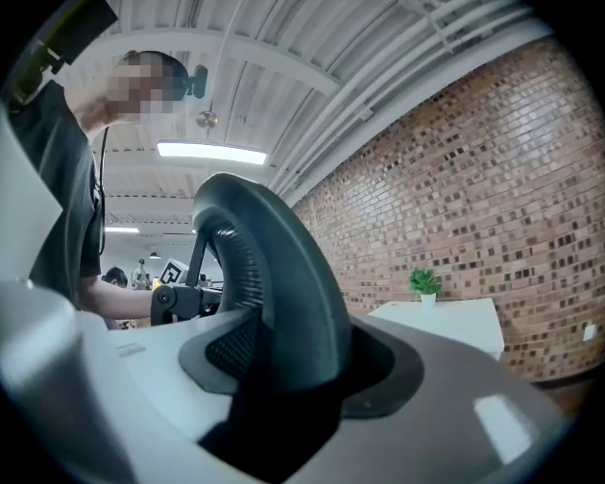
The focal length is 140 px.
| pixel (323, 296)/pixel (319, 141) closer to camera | pixel (323, 296) |
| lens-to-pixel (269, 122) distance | 195 centimetres |
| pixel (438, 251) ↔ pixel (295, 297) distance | 181 centimetres |
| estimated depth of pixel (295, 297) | 7 centimetres |
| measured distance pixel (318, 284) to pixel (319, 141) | 254 centimetres |
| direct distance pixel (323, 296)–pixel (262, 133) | 293 centimetres |
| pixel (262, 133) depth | 215 centimetres |
